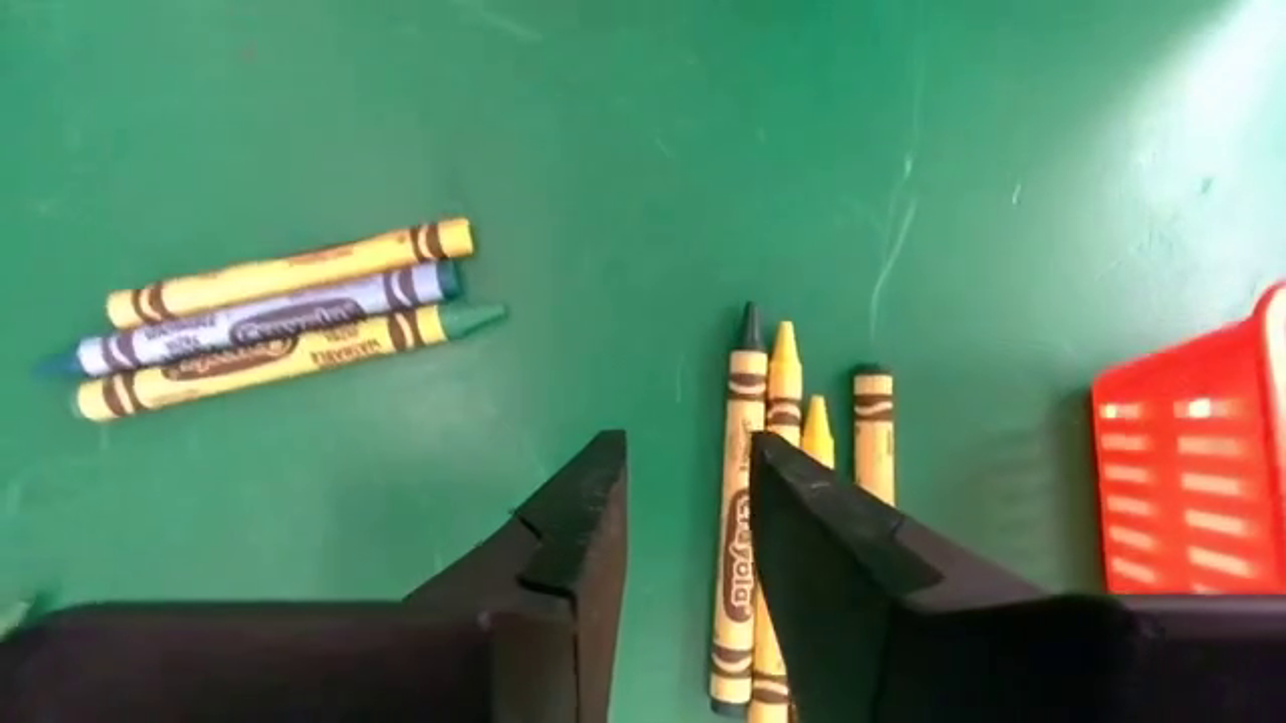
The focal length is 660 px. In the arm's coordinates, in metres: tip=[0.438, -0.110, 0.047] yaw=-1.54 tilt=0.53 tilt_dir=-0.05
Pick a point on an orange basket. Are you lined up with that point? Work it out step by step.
Orange basket: pixel (1190, 404)
Going straight down, the gripper lands at: (672, 468)
Error right in the image ≈ 0.099 m
Error up in the image ≈ 0.013 m
Image right, in the arm's axes = (cos(yaw), sin(yaw)) = (cos(-1.54), sin(-1.54)) = (0.031, -1.000)
Image up, in the arm's axes = (-sin(yaw), cos(yaw)) = (1.000, 0.031)
Move = error right × image right + error up × image up = 0.099 × (0.031, -1.000) + 0.013 × (1.000, 0.031) = (0.016, -0.099) m
Goal = tip + move = (0.438, -0.110) + (0.016, -0.099) = (0.454, -0.209) m
Length of the move = √(0.016² + (-0.099)²) = 0.100 m
Lined up (within 0.02 m)? 0.100 ≥ 0.02, so no
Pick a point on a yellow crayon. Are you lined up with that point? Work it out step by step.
Yellow crayon: pixel (175, 298)
Going straight down, the gripper lands at: (672, 468)
Error right in the image ≈ -0.110 m
Error up in the image ≈ 0.036 m
Image right, in the arm's axes = (cos(yaw), sin(yaw)) = (cos(-1.54), sin(-1.54)) = (0.031, -1.000)
Image up, in the arm's axes = (-sin(yaw), cos(yaw)) = (1.000, 0.031)
Move = error right × image right + error up × image up = -0.110 × (0.031, -1.000) + 0.036 × (1.000, 0.031) = (0.033, 0.111) m
Goal = tip + move = (0.438, -0.110) + (0.033, 0.111) = (0.471, 0.001) m
Length of the move = √(0.033² + 0.111²) = 0.116 m
Lined up (within 0.02 m)? 0.116 ≥ 0.02, so no
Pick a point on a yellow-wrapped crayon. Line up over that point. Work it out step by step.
Yellow-wrapped crayon: pixel (748, 362)
Going straight down, the gripper lands at: (672, 468)
Error right in the image ≈ 0.017 m
Error up in the image ≈ 0.024 m
Image right, in the arm's axes = (cos(yaw), sin(yaw)) = (cos(-1.54), sin(-1.54)) = (0.031, -1.000)
Image up, in the arm's axes = (-sin(yaw), cos(yaw)) = (1.000, 0.031)
Move = error right × image right + error up × image up = 0.017 × (0.031, -1.000) + 0.024 × (1.000, 0.031) = (0.025, -0.016) m
Goal = tip + move = (0.438, -0.110) + (0.025, -0.016) = (0.463, -0.126) m
Length of the move = √(0.025² + (-0.016)²) = 0.030 m
Lined up before the move (within 0.02 m)? 0.030 ≥ 0.02, so no
